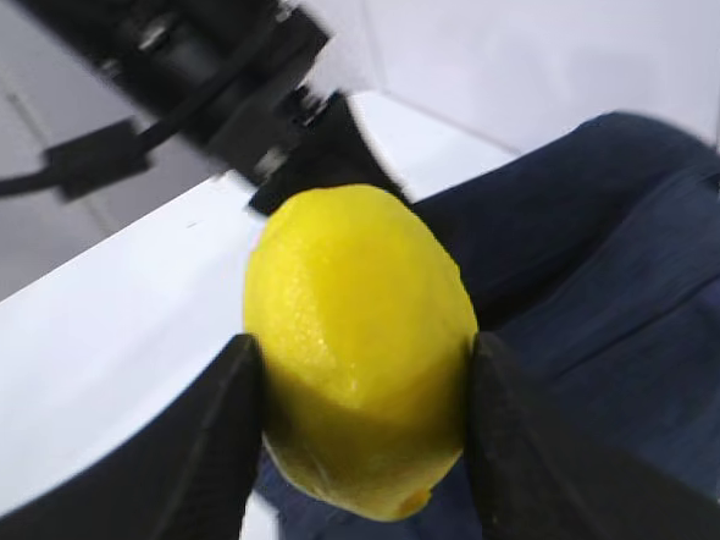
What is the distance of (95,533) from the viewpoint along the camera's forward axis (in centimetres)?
6.1

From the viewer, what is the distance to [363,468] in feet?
0.36

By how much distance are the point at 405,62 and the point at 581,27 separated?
26.5cm

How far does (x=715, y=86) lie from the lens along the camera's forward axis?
14.92 inches

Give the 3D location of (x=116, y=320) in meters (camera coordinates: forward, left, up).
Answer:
(0.586, 0.235, -0.049)

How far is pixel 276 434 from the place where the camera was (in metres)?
0.12

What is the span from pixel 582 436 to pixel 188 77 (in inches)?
8.66

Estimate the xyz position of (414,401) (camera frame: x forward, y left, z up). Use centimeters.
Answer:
(10.7, -1.0, -2.3)

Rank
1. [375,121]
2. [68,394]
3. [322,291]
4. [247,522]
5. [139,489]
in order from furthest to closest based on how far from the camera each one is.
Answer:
[375,121]
[68,394]
[247,522]
[322,291]
[139,489]

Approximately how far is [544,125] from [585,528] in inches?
20.48

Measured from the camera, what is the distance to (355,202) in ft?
0.40

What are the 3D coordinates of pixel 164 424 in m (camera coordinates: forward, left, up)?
(0.085, 0.027, -0.022)

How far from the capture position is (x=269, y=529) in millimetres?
382

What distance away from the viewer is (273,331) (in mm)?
110

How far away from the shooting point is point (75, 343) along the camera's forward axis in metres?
0.58

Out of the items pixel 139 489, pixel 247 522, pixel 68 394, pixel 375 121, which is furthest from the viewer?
pixel 375 121

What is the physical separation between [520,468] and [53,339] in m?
0.60

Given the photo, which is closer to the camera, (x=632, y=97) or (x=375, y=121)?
(x=632, y=97)

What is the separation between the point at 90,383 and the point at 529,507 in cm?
51.8

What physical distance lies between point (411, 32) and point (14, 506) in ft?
1.84

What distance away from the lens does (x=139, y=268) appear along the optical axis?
2.099ft

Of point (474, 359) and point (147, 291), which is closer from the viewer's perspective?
point (474, 359)

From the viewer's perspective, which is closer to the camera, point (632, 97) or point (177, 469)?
point (177, 469)
